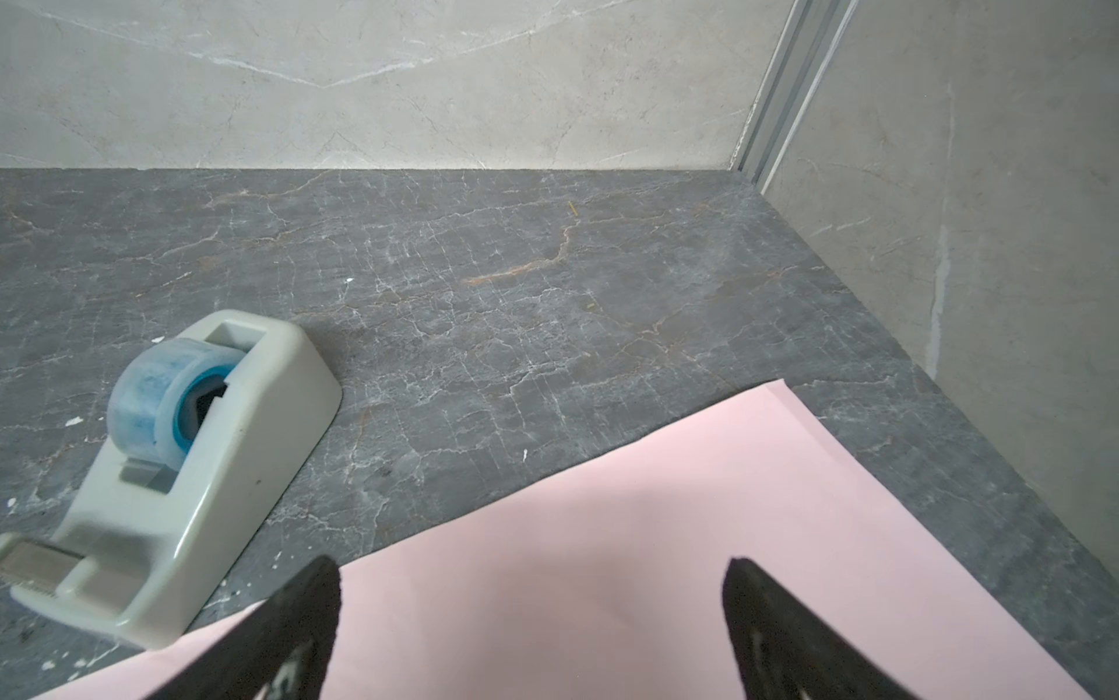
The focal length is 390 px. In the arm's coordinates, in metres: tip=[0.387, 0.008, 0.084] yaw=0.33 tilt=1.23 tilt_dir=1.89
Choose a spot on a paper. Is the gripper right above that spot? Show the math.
Paper: pixel (553, 596)
Spot straight below the gripper: (521, 639)
Error right in the picture ≈ 0.012 m
Error up in the picture ≈ 0.014 m
Picture right, in the arm's axes = (cos(yaw), sin(yaw)) = (cos(0.33), sin(0.33)) = (0.946, 0.324)
Picture up, in the arm's axes = (-sin(yaw), cos(yaw)) = (-0.324, 0.946)
Move = error right × picture right + error up × picture up = 0.012 × (0.946, 0.324) + 0.014 × (-0.324, 0.946) = (0.007, 0.017) m
New position = tip + move = (0.387, 0.008) + (0.007, 0.017) = (0.394, 0.025) m
Length of the move = √(0.007² + 0.017²) = 0.018 m
Lined up (within 0.02 m)? 0.018 < 0.02, so yes
